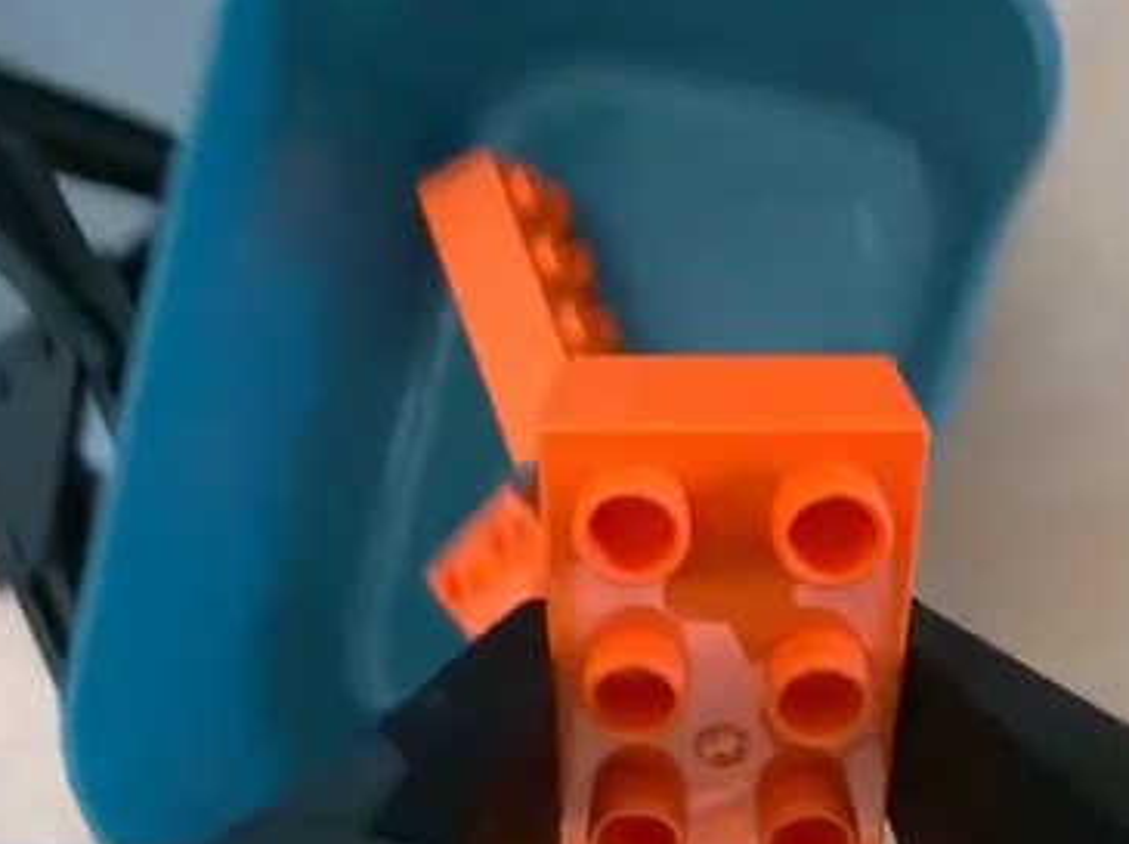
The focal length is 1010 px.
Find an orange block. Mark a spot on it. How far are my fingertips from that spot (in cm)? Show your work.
Where the fingertips would meet: pixel (725, 659), depth ≈ 11.0 cm
Orange block: pixel (731, 471), depth ≈ 8.2 cm
Ahead = object depth − fingertip depth = 8.2 − 11.0 = -2.8 cm
Right of the fingertips ≈ -0.2 cm
Down from the fingertips ≈ -2.0 cm
Distance = √(ahead² + right² + down²) = √((-2.8)² + (-0.2)² + (-2.0)²) = 3.4 cm
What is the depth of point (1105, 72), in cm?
19.9
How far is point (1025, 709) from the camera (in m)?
0.077
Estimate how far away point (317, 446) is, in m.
0.224
